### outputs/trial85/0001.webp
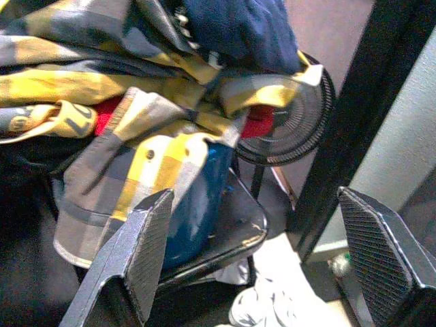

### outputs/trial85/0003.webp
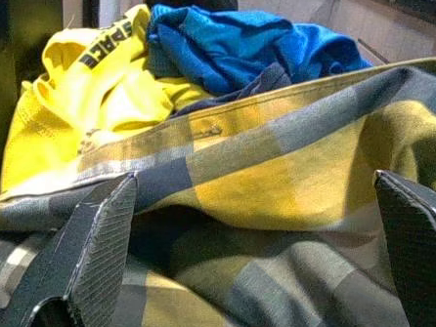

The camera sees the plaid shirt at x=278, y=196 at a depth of 15.1 centimetres.
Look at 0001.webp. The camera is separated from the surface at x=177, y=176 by 27.0 centimetres.
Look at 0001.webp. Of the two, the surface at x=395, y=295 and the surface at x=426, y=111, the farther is the surface at x=426, y=111.
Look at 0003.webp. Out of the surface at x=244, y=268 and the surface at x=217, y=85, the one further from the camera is the surface at x=217, y=85.
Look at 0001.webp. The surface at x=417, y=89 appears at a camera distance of 52.5 centimetres.
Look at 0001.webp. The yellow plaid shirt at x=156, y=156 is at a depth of 26.8 centimetres.
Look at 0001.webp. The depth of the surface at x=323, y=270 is 91.7 centimetres.
